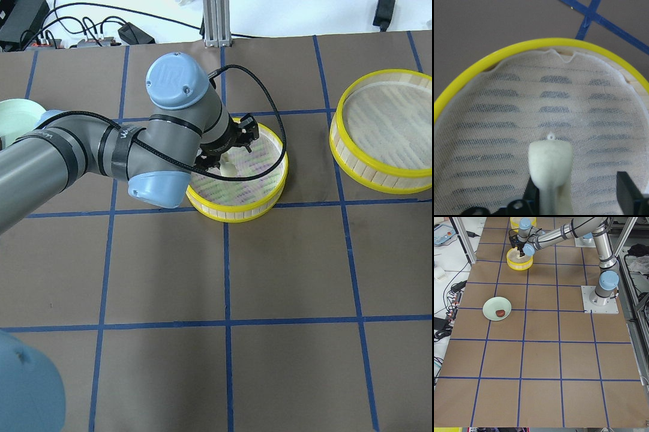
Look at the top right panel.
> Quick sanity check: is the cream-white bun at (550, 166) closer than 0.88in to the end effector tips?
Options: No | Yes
No
